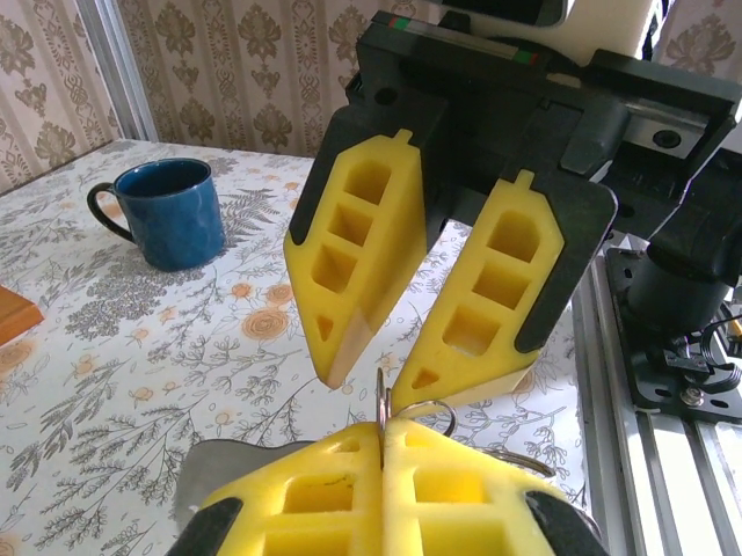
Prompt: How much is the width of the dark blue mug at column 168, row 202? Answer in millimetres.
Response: 116

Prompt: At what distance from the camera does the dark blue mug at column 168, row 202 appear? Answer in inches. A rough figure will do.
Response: 16

